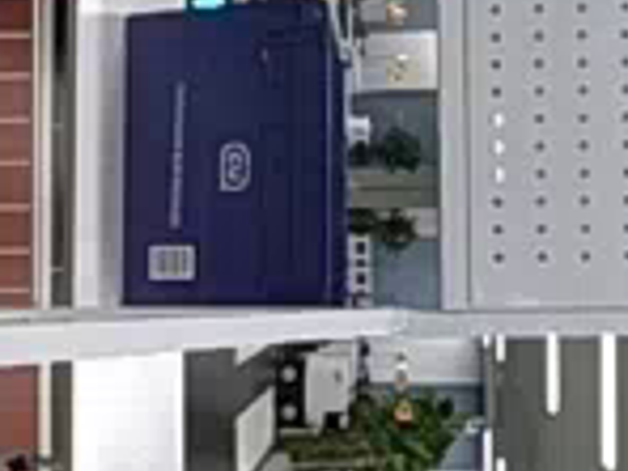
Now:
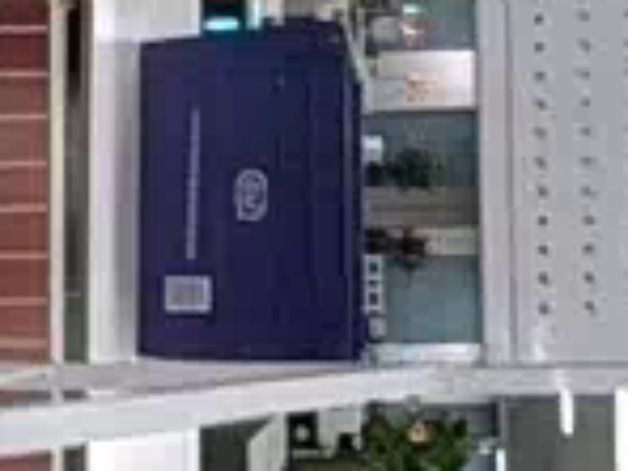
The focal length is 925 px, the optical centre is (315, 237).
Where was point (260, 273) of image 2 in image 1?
[244, 243]
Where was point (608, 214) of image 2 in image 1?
[559, 169]
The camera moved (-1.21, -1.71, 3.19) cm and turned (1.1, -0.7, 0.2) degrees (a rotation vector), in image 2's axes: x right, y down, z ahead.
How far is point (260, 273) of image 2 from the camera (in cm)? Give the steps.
In image 1: (244, 243)
Lens distortion: small
With the camera's turn undone = (244, 243) rotated by (-1.1, 0.7, -0.2) degrees = (255, 261)
Parallax in y = 261 - 273 = -12 px
Pixels from centre = 261 - 237 = 24 px
Depth = (focal length · move down - pixels from centre · move ahead) / parallax = (925 · (-1.71) - 24 · 3.19) / (-12) = (-1581.75 - 76.56) / (-12) = -1658.31 / (-12) = 138.2 cm
